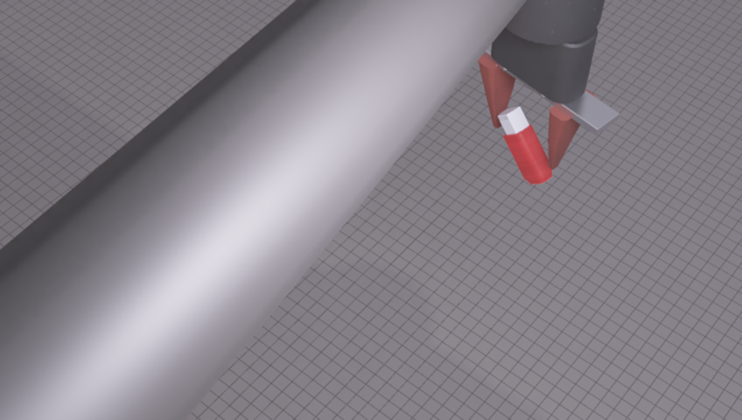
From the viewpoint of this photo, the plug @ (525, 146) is 74.7 cm away.
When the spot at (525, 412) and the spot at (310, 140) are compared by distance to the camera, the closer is the spot at (310, 140).
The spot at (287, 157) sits 30.2 cm from the camera.
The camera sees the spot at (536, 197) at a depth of 185.6 cm.
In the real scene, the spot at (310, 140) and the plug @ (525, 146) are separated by 45.4 cm, point to point.
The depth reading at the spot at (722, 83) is 204.0 cm.
